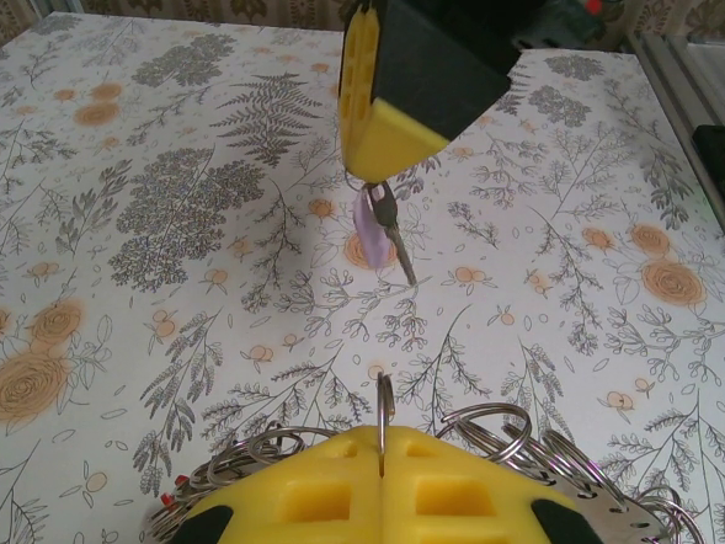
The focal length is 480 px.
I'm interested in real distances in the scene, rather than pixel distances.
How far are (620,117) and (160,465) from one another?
18.53 inches

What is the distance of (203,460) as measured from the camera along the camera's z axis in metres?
0.24

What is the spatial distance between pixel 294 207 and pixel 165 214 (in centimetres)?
9.6

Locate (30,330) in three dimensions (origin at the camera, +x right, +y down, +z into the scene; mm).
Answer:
(-201, 35, 290)

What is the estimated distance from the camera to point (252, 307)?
0.30m

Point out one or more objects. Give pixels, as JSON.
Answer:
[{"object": "purple key", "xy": [376, 234]}, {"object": "thin silvery keyring", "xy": [384, 406]}]

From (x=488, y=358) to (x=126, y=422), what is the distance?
201 mm

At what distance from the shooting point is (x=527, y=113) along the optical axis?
45.1cm

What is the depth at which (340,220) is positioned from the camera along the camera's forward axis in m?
0.35

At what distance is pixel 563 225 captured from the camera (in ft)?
1.15

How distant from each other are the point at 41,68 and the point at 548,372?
57.1 centimetres

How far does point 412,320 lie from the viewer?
295 millimetres

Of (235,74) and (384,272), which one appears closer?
(384,272)

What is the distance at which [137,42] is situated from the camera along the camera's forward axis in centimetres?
54.7

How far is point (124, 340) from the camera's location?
0.29 meters

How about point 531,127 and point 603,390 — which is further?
point 531,127

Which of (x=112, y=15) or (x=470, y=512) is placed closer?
(x=470, y=512)

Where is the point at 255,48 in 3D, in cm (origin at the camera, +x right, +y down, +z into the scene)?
(-12.0, -25.0, 53.7)
